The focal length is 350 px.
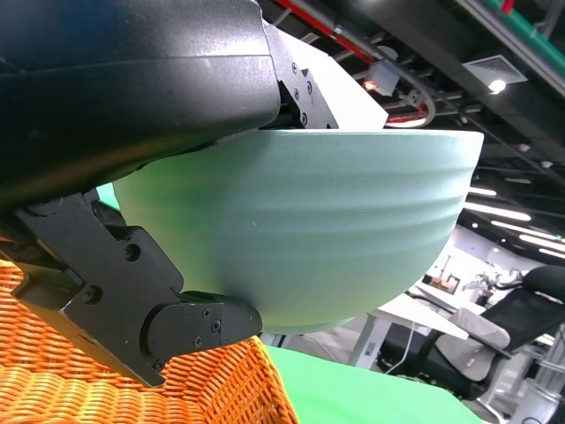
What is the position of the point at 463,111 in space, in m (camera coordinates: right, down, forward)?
(2.015, -1.164, 3.971)

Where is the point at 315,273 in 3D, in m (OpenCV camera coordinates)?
(0.010, 0.024, 0.136)

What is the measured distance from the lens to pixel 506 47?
9.430 ft

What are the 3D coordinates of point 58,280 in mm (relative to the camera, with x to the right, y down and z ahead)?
(-54, 16, 80)

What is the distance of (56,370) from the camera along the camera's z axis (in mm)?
300

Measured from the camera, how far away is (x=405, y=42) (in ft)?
10.979

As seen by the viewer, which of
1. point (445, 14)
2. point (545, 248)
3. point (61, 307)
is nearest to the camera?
point (61, 307)

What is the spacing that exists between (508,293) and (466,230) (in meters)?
3.529

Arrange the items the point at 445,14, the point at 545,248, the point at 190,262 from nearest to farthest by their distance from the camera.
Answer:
the point at 190,262 < the point at 445,14 < the point at 545,248

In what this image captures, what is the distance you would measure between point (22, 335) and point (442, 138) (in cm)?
35.7

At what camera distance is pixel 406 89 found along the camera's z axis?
168.89 inches

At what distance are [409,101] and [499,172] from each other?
1774 millimetres

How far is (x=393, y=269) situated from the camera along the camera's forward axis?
151mm

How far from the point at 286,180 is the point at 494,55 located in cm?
358.6

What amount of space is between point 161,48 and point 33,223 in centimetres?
4.4

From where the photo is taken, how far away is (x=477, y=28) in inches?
119.21

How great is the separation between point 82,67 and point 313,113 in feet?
0.299

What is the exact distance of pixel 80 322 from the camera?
8.0 cm

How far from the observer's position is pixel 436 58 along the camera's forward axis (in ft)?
10.961

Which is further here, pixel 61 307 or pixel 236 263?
pixel 236 263

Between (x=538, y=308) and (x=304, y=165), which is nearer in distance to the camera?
(x=304, y=165)

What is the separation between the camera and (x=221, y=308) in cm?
11.9

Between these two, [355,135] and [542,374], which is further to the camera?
[542,374]
